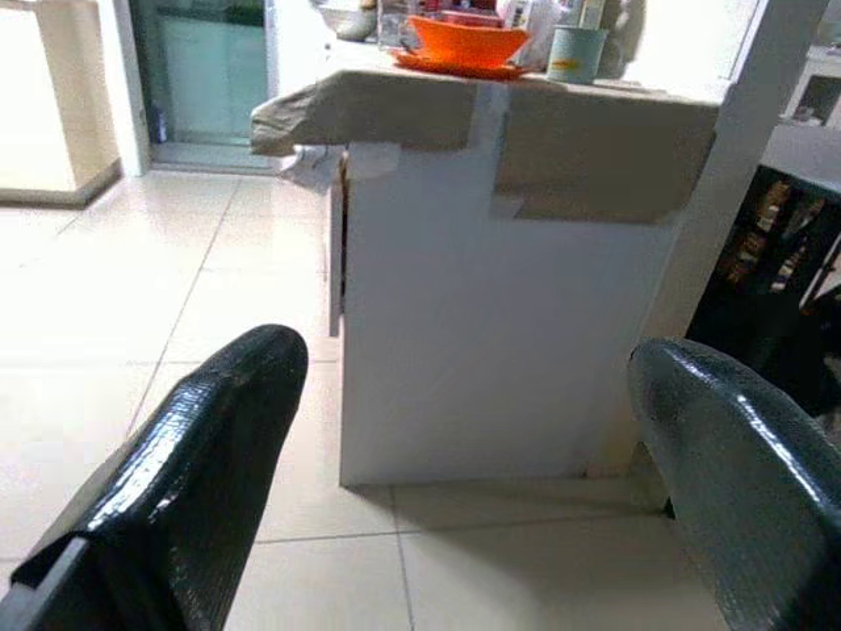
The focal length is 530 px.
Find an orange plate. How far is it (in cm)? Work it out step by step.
Pixel: (444, 42)
Opposite edges: (421, 38), (516, 51)
Apparent size = √((516 − 421)² + (51 − 38)²) = 96 px
True size ≈ 13.1 cm
Depth = focal length × true size ÷ apparent size = 530 × 13.1 ÷ 96 = 72.3 cm
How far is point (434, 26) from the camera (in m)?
0.688
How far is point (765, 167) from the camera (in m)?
0.832
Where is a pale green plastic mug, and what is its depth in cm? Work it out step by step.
Pixel: (576, 46)
Opposite edges: (552, 50), (600, 60)
Apparent size = √((600 − 552)² + (60 − 50)²) = 49 px
True size ≈ 7.3 cm
Depth = focal length × true size ÷ apparent size = 530 × 7.3 ÷ 49 = 79.0 cm
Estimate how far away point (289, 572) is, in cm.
88.0
